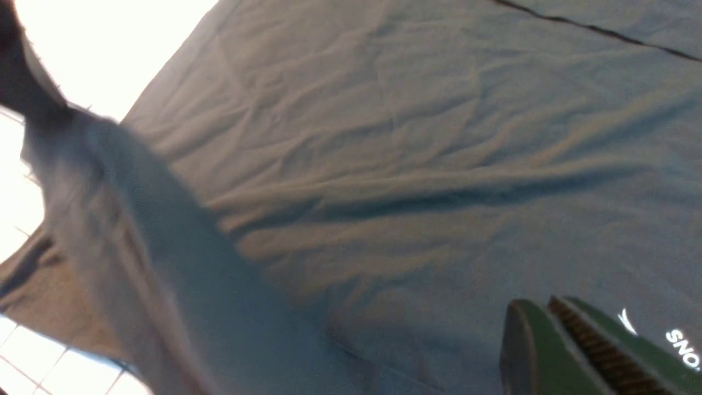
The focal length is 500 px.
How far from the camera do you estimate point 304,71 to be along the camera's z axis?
0.46m

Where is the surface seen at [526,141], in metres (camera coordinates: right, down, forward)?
(0.132, -0.052, 0.399)

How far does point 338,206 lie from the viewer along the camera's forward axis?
15.61 inches

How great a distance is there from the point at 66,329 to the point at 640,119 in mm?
474

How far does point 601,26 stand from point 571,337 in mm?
429

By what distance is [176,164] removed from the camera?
0.43 meters

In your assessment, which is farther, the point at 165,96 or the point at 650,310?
the point at 165,96

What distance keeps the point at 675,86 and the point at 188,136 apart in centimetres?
41.2

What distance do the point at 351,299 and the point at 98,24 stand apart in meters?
0.42

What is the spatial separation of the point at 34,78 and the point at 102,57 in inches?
10.41

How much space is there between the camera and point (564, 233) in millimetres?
361

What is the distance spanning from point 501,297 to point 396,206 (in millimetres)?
104

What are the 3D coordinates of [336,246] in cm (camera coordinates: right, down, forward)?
(-1.9, 3.0, 38.2)

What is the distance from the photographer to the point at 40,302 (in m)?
0.39

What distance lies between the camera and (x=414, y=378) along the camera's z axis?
12.99 inches

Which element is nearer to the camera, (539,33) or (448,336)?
(448,336)

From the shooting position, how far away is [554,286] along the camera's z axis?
0.34 metres

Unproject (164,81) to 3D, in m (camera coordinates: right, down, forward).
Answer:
(-0.190, -0.120, 0.481)

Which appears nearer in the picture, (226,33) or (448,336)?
(448,336)

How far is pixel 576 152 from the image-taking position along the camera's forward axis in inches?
15.29

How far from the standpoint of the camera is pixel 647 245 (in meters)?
0.35
